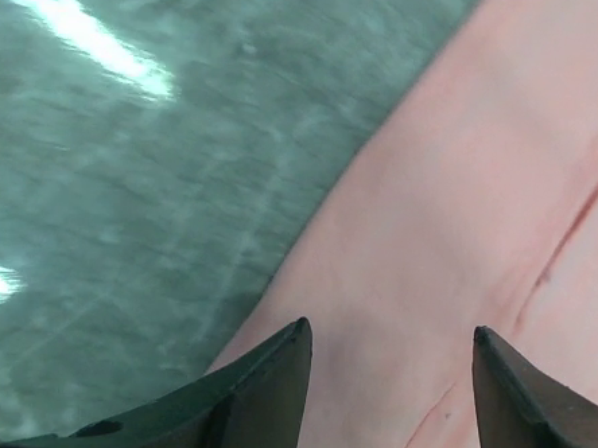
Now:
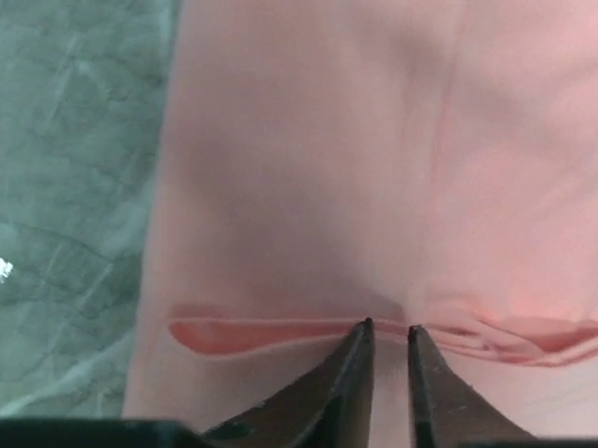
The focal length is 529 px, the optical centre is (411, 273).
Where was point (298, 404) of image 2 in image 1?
on the gripper
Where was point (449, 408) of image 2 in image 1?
on the gripper
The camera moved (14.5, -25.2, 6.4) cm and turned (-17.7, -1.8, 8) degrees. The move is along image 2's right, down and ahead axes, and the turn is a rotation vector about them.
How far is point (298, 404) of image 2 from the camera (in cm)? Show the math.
Match in image 1: it moves with the camera, so can't triangulate
Estimated depth ≈ 8.8 cm
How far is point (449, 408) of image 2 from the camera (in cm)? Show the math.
Match in image 1: it moves with the camera, so can't triangulate
Estimated depth ≈ 8.7 cm
